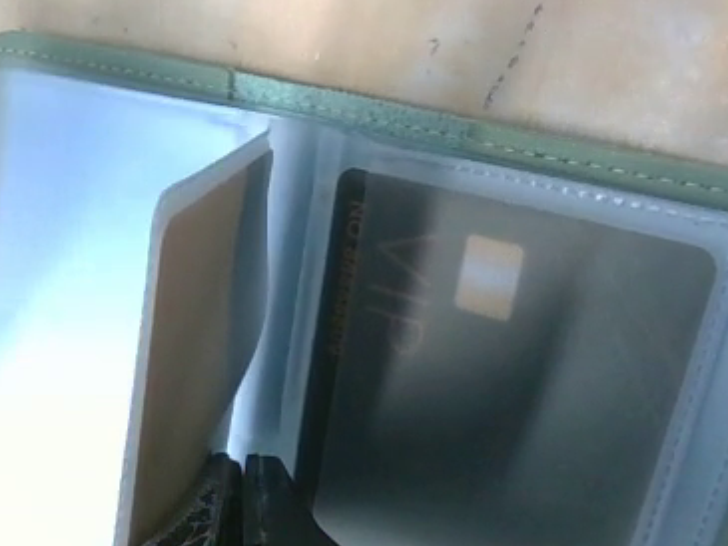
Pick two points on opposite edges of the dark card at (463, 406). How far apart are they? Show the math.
Physical size: about 5.4 cm
Opposite edges: (312, 373), (660, 450)
Size in pixels = sqrt((660 - 312)^2 + (450 - 373)^2) = 356 px
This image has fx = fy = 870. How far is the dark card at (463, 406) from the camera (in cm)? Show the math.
Depth = focal length * physical size / size in pixels = 870 * 5.4 / 356 = 13.2 cm
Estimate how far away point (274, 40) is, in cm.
14.3
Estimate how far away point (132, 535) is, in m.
0.11
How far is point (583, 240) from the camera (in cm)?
11.8
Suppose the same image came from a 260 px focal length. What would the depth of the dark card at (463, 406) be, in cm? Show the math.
Depth = focal length * physical size / size in pixels = 260 * 5.4 / 356 = 3.9 cm
